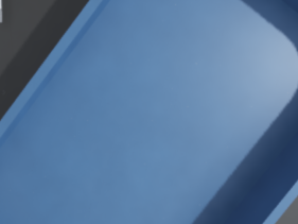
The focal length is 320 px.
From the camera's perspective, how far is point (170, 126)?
0.258 meters

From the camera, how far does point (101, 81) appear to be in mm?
246

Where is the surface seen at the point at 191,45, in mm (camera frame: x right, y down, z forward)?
(32, -52, 254)

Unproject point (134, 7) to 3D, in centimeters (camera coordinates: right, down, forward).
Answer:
(-1.2, -8.0, 24.4)

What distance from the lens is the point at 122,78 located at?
0.248 meters

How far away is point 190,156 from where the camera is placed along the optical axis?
263mm

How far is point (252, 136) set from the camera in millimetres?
270

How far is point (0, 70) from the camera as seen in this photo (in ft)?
0.771

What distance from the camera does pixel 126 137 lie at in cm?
25.3

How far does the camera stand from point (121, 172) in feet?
0.838
